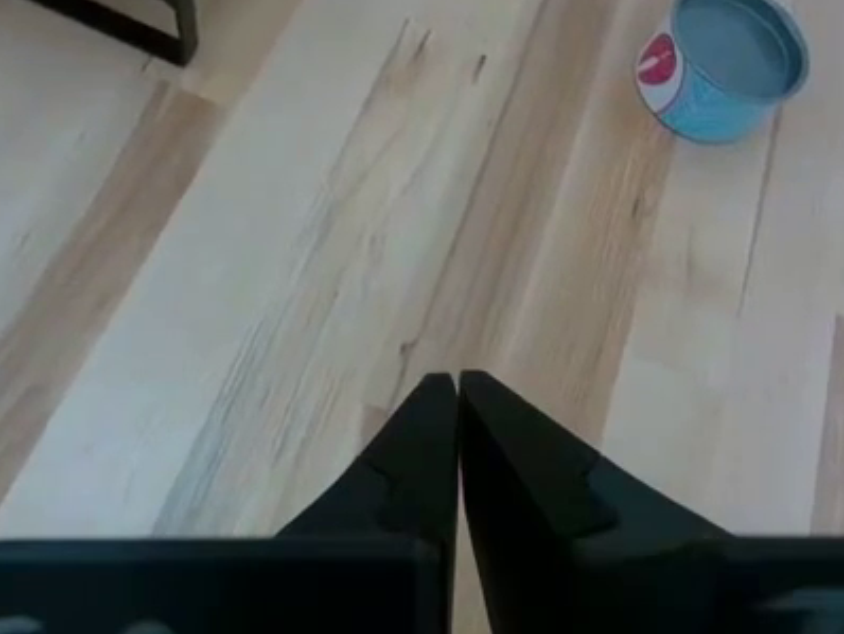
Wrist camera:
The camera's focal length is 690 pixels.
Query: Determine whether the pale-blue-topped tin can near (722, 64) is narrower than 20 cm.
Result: yes
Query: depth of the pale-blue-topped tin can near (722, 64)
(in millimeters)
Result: 293 mm
